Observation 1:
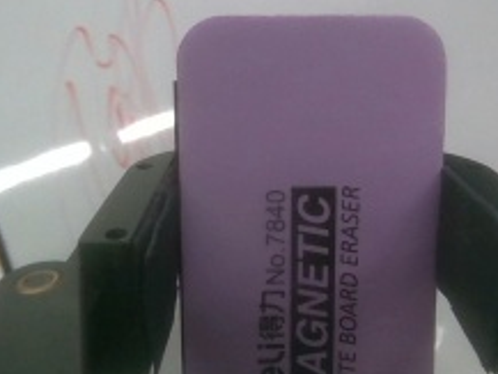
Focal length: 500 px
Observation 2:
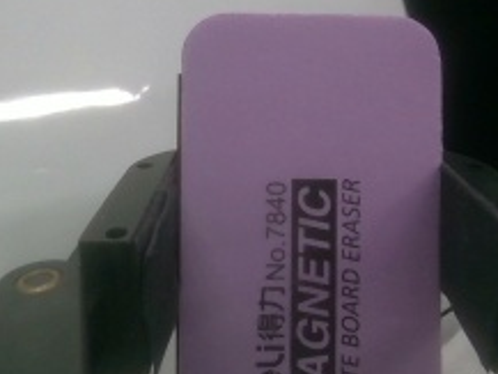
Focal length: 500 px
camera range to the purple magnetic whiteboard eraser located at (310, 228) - 9cm
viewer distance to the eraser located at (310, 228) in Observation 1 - 9cm
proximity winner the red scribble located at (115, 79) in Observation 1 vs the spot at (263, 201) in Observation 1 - the spot at (263, 201) in Observation 1
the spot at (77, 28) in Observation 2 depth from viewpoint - 19cm
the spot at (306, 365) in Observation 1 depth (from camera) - 9cm
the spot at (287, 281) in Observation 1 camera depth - 9cm
